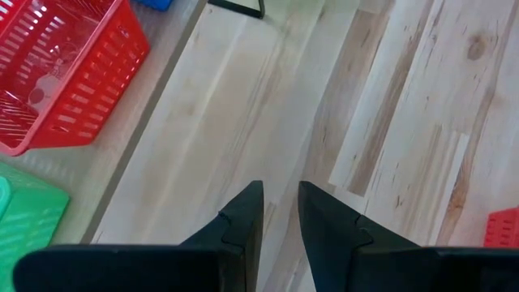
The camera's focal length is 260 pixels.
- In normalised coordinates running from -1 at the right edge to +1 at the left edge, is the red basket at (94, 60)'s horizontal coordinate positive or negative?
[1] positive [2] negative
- [1]
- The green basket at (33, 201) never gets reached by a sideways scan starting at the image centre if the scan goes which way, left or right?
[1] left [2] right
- [2]
